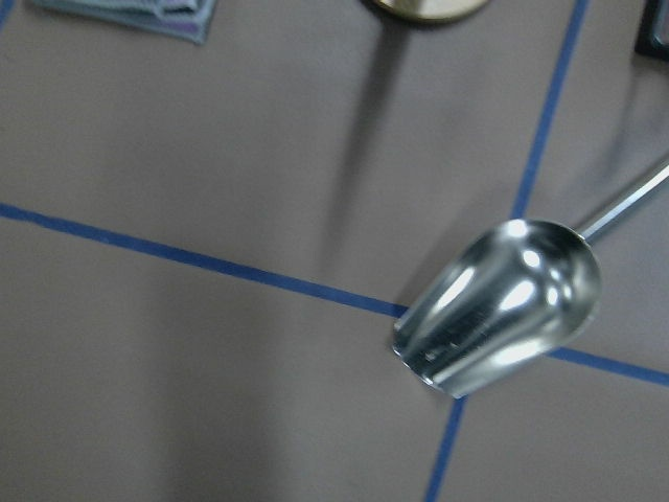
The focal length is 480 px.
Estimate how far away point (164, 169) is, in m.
0.354
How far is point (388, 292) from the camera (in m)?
0.364
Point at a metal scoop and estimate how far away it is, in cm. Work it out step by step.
Position in the image: (521, 293)
Edge pixels: (513, 219), (575, 337)
Size in the image = √((575 − 513)² + (337 − 219)²) = 133 px
Physical size ≈ 9.8 cm
Distance from the camera = focal length × physical size / size in the image = 480 × 9.8 / 133 = 35.4 cm
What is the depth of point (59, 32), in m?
0.347
